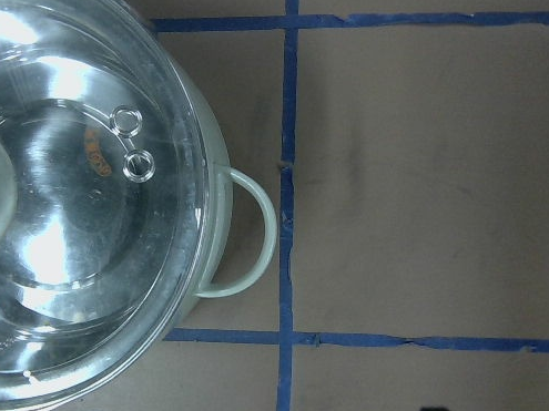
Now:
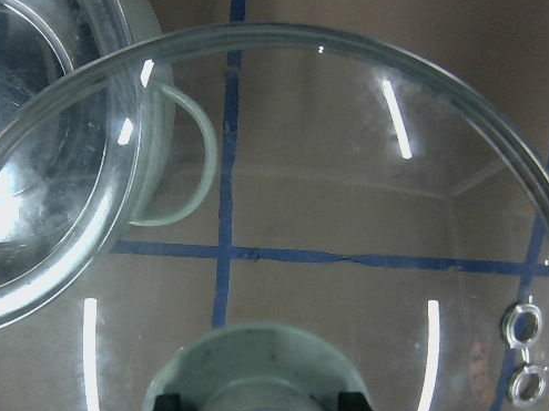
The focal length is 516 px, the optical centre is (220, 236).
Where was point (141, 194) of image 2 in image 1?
[210, 269]
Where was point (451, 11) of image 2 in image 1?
[489, 101]
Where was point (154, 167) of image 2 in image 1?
[222, 244]
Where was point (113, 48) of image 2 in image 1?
[186, 139]
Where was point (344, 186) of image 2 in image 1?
[402, 268]
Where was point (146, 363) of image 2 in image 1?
out of view
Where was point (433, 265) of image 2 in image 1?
[503, 346]
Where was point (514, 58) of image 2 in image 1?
out of view
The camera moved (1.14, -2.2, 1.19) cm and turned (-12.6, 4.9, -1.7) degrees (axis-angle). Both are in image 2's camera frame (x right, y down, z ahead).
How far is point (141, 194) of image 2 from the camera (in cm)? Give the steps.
In image 1: (210, 269)
Lens distortion: small
Corrected for the turn = (210, 269) rotated by (12.6, -4.9, 1.7) degrees = (166, 154)
Disparity in y = 154 - 194 = -40 px
Pixels from centre = 154 - 236 = -82 px
Depth = (focal length × move down - pixels from centre × move ahead) / disparity = (516 × (-2.2) - (-82) × 1.19) / (-40) = (-1135.2 - (-97.58)) / (-40) = -1037.62 / (-40) = 25.9 cm
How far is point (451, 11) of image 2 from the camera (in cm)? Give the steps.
In image 1: (489, 101)
Lens distortion: small
Corrected for the turn = (489, 101) rotated by (12.6, -4.9, 1.7) degrees = (460, -13)
Disparity in y = -13 - 11 = -24 px
Pixels from centre = -13 - 236 = -249 px
Depth = (focal length × move down - pixels from centre × move ahead) / disparity = (516 × (-2.2) - (-249) × 1.19) / (-24) = (-1135.2 - (-296.31)) / (-24) = -838.89 / (-24) = 35.0 cm
